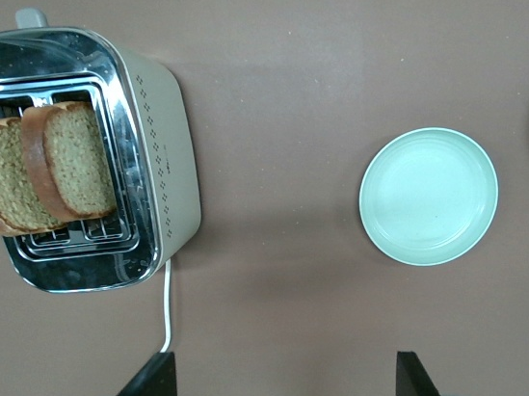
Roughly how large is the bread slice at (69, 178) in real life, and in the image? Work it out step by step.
Actual size ≈ 9.8 cm
Opposite edges: (51, 105), (79, 218)
Size in the image = sqrt((79 - 51)^2 + (218 - 105)^2) = 116 px
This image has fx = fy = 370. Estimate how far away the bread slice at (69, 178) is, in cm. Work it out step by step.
Depth = focal length * actual size / size in the image = 370 * 9.8 / 116 = 31.3 cm
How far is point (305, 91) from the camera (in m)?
0.512
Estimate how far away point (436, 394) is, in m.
0.117
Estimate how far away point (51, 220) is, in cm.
36.5
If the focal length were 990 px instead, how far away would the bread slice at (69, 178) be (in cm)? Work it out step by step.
Depth = focal length * actual size / size in the image = 990 * 9.8 / 116 = 83.6 cm
